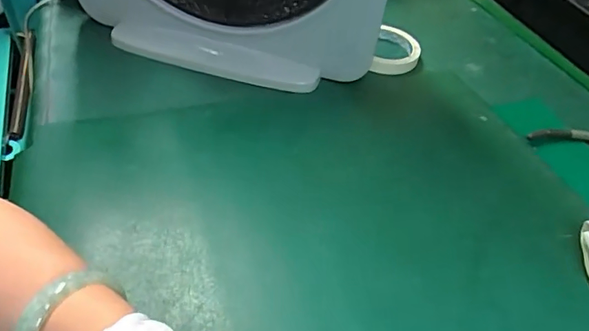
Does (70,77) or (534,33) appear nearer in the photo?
(70,77)

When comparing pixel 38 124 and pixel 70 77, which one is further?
pixel 70 77

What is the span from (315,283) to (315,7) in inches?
11.34

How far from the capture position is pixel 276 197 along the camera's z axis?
43.7cm

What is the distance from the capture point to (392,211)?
431 millimetres

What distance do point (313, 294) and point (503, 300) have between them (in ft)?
0.496

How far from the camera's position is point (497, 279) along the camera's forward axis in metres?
0.388

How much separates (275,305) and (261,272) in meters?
0.031

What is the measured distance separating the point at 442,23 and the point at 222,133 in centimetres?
38.8

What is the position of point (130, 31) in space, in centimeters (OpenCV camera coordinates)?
(-20.0, -16.4, 57.6)

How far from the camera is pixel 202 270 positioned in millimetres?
368

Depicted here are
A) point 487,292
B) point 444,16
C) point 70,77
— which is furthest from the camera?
point 444,16

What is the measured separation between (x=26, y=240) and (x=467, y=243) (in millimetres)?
342

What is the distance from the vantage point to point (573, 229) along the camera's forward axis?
17.06 inches

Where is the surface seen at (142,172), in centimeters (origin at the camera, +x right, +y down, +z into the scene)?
(-14.4, 0.6, 44.8)

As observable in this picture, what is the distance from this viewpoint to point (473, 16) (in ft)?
2.326

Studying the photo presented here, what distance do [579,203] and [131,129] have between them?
1.477 ft

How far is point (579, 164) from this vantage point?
49.8cm

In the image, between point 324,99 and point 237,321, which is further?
point 324,99

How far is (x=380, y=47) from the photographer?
640mm

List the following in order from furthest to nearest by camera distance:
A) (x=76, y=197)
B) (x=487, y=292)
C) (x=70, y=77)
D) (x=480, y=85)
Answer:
(x=480, y=85)
(x=70, y=77)
(x=76, y=197)
(x=487, y=292)

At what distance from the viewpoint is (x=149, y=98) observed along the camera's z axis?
0.503 meters

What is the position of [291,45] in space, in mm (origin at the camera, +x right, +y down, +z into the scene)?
(-3, -136, 529)
